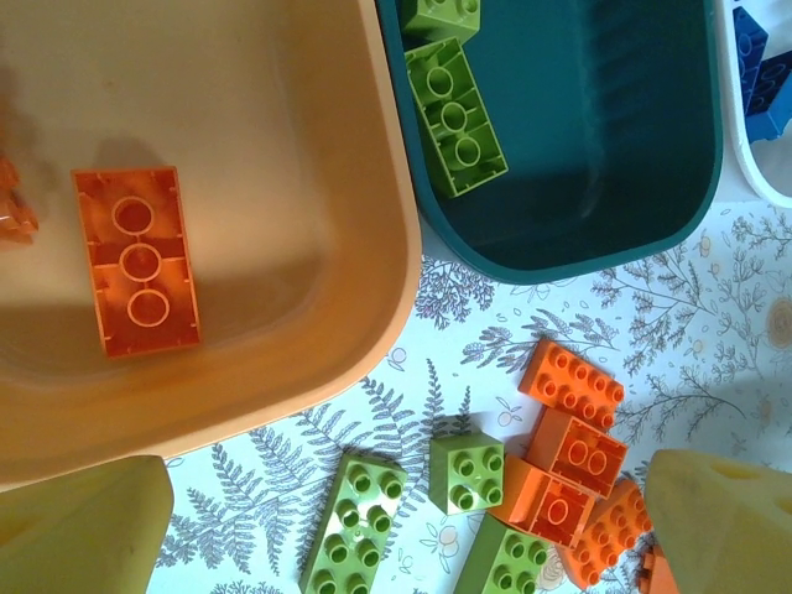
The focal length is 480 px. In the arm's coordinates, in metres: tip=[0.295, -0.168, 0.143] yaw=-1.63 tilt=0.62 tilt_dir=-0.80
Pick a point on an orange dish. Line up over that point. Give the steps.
Orange dish: pixel (399, 261)
Where the gripper would land: (321, 407)
Gap right in the picture: about 0.029 m
Gap up in the picture: about 0.047 m
Picture right, in the arm's axes = (cos(yaw), sin(yaw)) = (cos(-1.63), sin(-1.63)) = (-0.059, -0.998)
Picture up, in the arm's axes = (-sin(yaw), cos(yaw)) = (0.998, -0.059)
Move = gap right * picture right + gap up * picture up = 0.029 * (-0.059, -0.998) + 0.047 * (0.998, -0.059) = (0.045, -0.032) m
Goal = tip + move = (0.295, -0.168) + (0.045, -0.032) = (0.340, -0.200) m
Distance to move = sqrt(0.045^2 + (-0.032)^2) = 0.055 m
Lined up already (within 0.02 m)? 0.055 >= 0.02, so no
